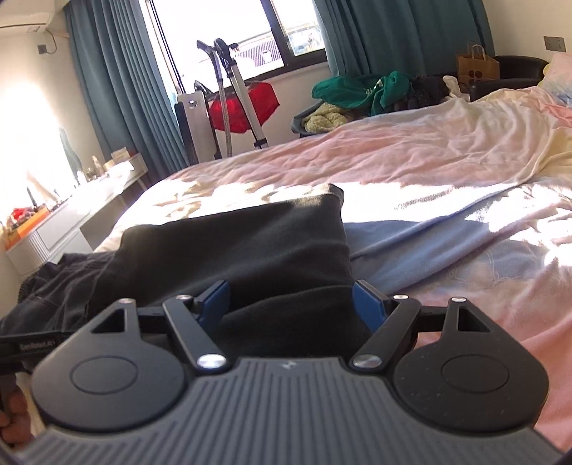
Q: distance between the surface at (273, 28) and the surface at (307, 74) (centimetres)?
45.7 cm
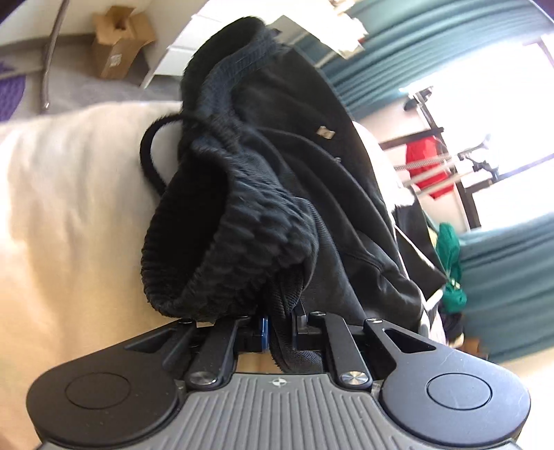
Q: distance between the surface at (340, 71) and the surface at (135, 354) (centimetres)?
206.4 cm
